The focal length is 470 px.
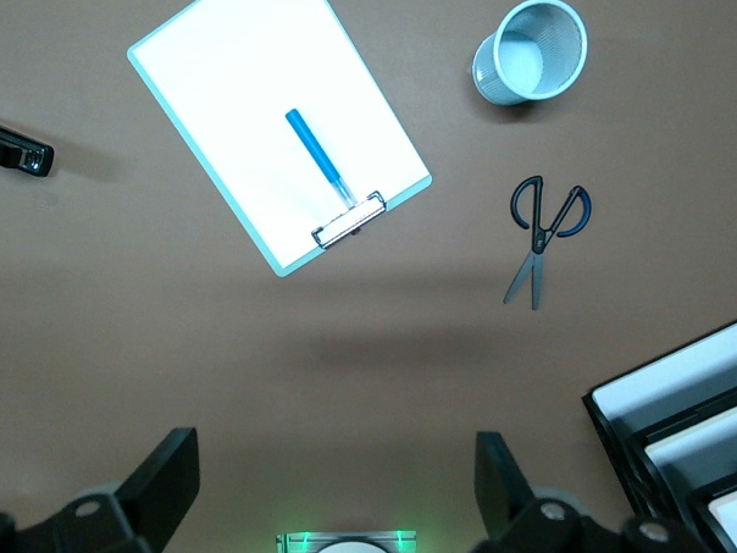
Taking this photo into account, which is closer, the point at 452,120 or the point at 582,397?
the point at 452,120

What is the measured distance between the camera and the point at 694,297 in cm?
59.1

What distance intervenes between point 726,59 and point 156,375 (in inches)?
30.89

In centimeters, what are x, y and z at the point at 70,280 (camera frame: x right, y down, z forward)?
(-36.8, 0.4, 58.1)

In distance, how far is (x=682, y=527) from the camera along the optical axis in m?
0.098

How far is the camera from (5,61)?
0.528 meters

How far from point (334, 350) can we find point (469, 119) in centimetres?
32.6

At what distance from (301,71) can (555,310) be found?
0.421 m

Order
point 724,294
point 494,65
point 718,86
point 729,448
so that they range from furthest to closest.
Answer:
point 724,294 → point 718,86 → point 729,448 → point 494,65

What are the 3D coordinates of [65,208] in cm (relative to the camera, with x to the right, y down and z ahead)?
(-36.3, -8.2, 56.3)

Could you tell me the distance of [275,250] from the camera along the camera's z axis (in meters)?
0.574

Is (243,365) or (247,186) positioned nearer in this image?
(247,186)

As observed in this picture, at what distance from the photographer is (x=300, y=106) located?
539mm

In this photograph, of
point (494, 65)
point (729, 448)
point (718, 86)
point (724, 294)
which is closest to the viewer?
point (494, 65)

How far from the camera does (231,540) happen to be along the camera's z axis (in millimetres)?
659

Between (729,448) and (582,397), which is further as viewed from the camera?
(582,397)

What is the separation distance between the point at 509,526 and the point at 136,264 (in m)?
0.574

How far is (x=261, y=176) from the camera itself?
55.5cm

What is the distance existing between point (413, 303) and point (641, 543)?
0.498 m

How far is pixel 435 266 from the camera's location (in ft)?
1.907

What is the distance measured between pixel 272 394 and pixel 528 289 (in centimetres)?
35.4

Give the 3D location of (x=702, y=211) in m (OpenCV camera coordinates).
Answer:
(0.409, -0.079, 0.568)

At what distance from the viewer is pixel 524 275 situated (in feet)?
1.914
